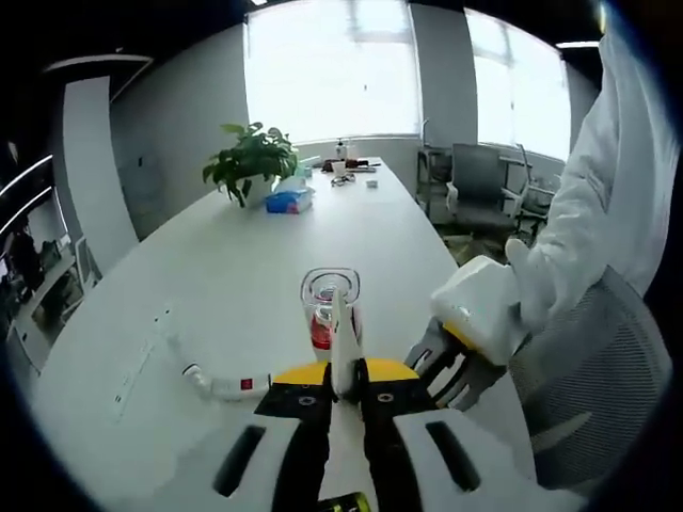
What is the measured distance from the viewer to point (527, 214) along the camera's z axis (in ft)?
4.891

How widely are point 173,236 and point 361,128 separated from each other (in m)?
1.986

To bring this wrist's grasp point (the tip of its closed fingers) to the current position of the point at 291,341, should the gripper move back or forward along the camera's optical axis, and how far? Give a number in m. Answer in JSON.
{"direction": "forward", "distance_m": 0.178}

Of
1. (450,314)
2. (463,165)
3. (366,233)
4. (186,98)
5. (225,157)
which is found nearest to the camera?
(450,314)

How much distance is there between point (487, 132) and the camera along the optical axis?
1.887 metres

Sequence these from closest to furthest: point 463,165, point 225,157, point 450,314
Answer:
point 450,314
point 225,157
point 463,165

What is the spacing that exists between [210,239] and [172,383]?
20.07 inches

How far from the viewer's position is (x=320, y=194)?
894 mm

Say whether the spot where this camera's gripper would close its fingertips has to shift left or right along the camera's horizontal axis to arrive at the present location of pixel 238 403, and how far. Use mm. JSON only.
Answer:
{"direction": "left", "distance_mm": 132}

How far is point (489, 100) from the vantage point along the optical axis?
1680 mm

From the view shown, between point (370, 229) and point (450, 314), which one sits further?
point (370, 229)

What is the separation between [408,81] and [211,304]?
2.471m

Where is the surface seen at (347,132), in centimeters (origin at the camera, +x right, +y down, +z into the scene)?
(2.0, -125.2, 206.1)

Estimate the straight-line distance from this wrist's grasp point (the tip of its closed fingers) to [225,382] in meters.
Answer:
0.198

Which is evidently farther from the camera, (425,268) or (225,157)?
(225,157)

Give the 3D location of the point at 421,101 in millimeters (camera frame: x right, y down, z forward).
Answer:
(764, -1553, 1799)

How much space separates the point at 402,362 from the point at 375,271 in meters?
0.201

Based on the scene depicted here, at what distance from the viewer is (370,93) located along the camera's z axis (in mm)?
1824

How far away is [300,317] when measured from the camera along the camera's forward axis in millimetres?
343

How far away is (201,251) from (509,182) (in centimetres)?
292.2

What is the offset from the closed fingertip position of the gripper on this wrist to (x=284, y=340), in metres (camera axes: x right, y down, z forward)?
(-0.086, 0.074, 0.180)

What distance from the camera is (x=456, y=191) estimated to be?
1.401 meters

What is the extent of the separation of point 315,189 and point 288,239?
0.473 metres

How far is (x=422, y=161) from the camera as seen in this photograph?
80.61 inches

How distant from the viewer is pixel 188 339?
0.979 feet

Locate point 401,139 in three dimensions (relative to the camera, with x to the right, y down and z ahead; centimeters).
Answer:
(56.4, -116.3, 199.3)

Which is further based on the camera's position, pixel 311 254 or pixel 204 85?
pixel 204 85
